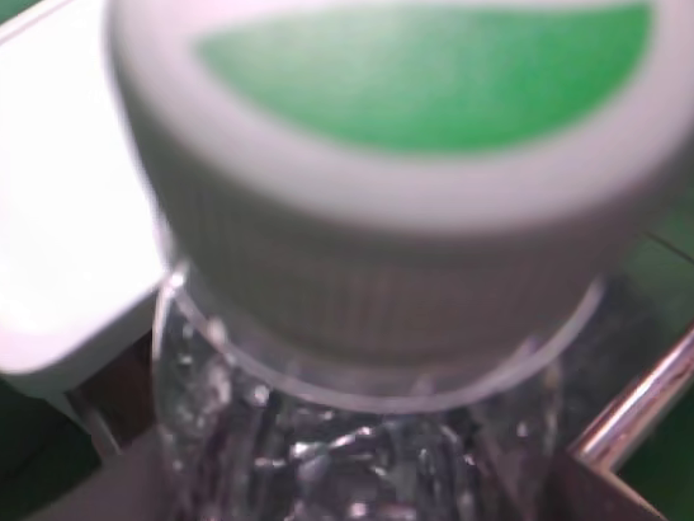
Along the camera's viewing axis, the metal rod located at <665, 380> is 19.1 centimeters out.
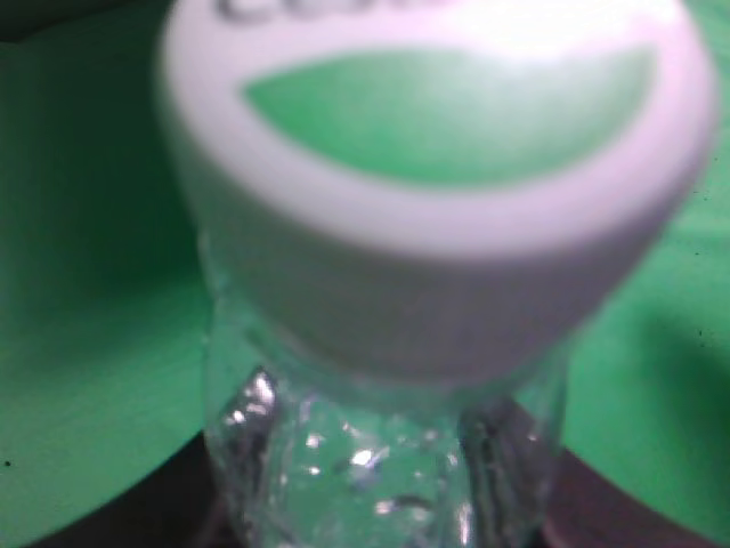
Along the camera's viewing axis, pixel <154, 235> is 43.1 centimeters out.
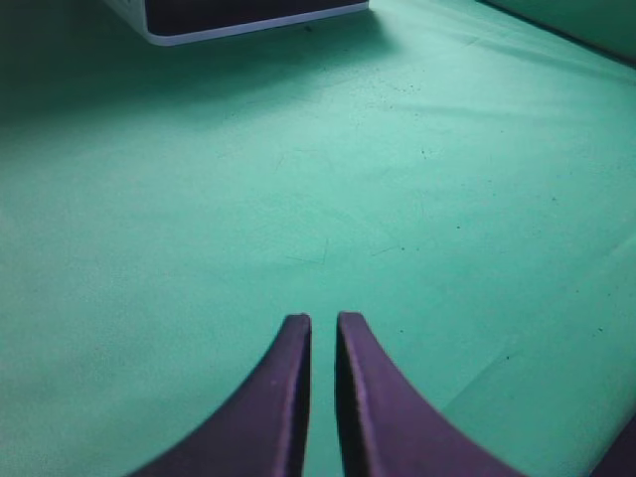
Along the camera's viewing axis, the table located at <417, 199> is 42.3 centimeters out.
